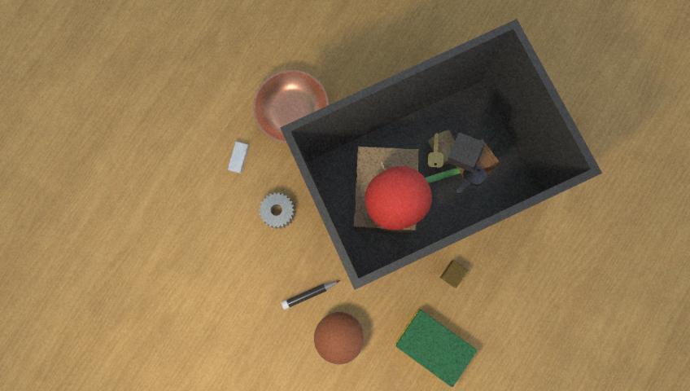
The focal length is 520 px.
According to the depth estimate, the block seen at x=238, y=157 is 74.9 cm from the camera.
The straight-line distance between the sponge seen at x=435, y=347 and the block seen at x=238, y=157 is 37.9 cm.
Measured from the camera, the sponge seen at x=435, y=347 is 68.8 cm away.
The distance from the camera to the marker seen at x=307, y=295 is 71.8 cm.
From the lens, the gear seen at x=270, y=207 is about 72.6 cm away.
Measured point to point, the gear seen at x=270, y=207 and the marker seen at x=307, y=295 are 13.3 cm apart.
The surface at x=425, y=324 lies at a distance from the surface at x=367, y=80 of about 36.0 cm.
